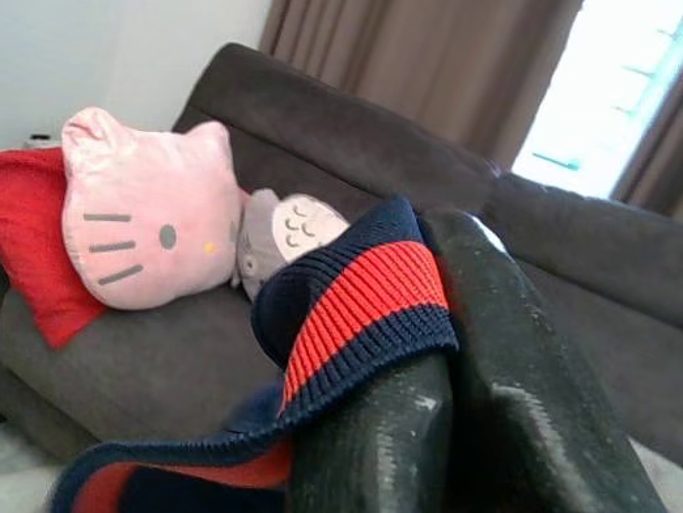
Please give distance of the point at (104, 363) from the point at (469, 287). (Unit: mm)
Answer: That's roughly 937 mm.
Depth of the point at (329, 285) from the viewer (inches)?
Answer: 2.7 in.
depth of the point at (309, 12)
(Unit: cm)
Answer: 168.5 cm, roughly.
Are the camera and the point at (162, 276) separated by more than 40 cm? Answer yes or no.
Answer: yes
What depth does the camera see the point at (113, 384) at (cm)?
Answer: About 88.1 cm.
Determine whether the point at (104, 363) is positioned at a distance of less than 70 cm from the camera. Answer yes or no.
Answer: no
